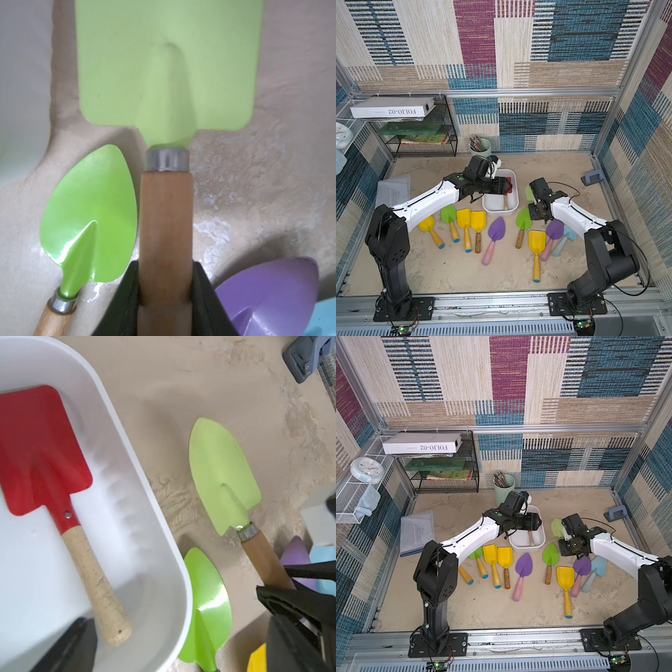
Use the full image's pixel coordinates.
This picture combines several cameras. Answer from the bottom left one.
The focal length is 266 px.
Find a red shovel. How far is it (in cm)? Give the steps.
Position in the image: (33, 445)
Opposite edges: (12, 391), (105, 641)
Apparent size = √((105 − 12)² + (641 − 391)²) = 267 px
Physical size ≈ 19.8 cm
Depth = focal length × physical size / apparent size = 266 × 19.8 / 267 = 19.7 cm
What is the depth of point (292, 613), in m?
0.232
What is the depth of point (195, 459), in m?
0.252
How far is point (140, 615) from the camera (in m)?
0.243
